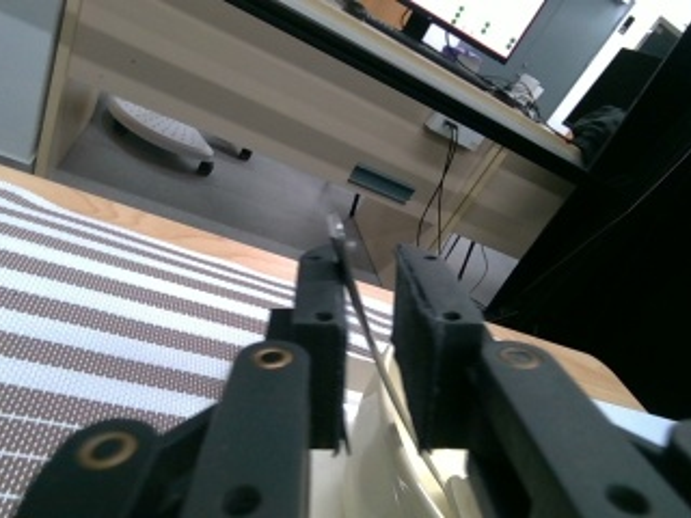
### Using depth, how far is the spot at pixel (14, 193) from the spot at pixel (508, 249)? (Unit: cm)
I get 153.4 cm.

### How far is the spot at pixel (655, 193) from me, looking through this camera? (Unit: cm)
Around 117.7 cm.

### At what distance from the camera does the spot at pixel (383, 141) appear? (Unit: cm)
The depth is 130.0 cm.

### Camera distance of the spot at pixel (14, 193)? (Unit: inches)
Looks like 9.8 in.

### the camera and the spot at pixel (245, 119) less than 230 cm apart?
yes

